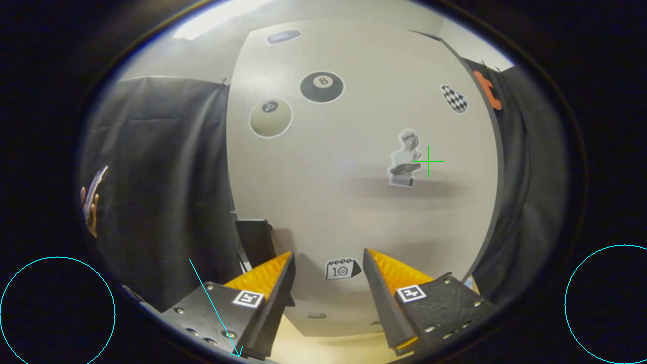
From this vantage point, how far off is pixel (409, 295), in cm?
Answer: Around 6 centimeters.
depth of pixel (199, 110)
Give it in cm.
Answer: Around 52 centimeters.
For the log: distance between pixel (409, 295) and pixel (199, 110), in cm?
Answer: Around 94 centimeters.
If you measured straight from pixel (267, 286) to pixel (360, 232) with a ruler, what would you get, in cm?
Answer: Around 11 centimeters.
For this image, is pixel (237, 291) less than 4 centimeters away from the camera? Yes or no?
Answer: No.
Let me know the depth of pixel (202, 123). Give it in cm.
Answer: Around 55 centimeters.
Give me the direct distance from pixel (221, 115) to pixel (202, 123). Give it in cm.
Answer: Around 17 centimeters.
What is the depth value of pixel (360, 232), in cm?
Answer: Around 16 centimeters.
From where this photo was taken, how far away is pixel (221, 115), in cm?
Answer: Around 68 centimeters.
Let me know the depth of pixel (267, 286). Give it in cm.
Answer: Around 8 centimeters.
